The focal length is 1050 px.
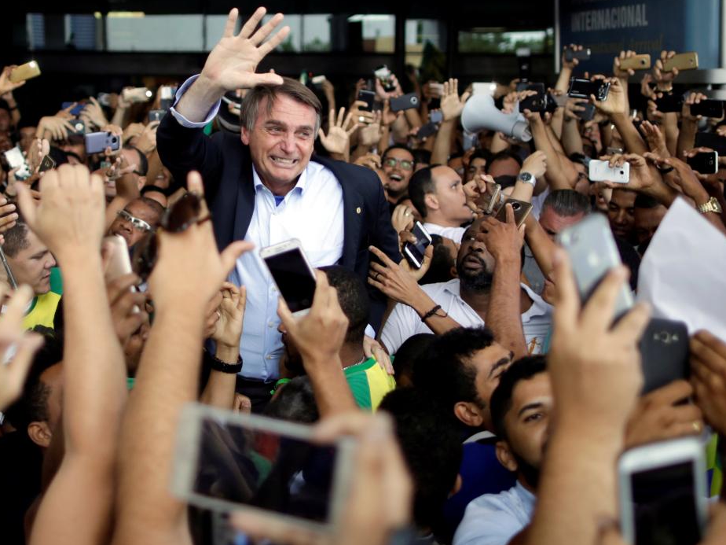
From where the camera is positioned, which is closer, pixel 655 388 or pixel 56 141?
pixel 655 388

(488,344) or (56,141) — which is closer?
(488,344)

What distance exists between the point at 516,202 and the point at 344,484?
120 inches

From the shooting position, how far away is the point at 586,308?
1396 millimetres

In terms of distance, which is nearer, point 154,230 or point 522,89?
point 154,230

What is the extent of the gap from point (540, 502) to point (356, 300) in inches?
72.1

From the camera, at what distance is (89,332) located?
1.68 m

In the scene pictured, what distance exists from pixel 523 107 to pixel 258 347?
11.0ft

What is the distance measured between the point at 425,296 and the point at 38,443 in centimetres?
166

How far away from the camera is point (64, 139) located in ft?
23.8

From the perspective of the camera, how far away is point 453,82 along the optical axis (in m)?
7.38

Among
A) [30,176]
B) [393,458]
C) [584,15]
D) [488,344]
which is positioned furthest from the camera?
[584,15]

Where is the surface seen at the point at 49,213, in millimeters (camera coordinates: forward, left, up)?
(1742, 529, 99)

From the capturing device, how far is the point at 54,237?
1740 millimetres

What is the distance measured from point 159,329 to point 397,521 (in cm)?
69

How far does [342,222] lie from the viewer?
3720 millimetres

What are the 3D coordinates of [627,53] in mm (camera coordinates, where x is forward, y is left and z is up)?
(7336, -1840, 1528)

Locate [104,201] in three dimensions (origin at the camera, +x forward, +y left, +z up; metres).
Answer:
(1.79, 0.45, 0.12)

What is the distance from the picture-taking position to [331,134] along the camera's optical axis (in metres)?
5.70

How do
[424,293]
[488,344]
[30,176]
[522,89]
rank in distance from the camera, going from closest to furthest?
[488,344]
[424,293]
[30,176]
[522,89]

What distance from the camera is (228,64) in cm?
321

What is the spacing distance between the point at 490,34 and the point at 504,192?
8441 millimetres

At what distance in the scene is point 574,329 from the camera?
1385 mm
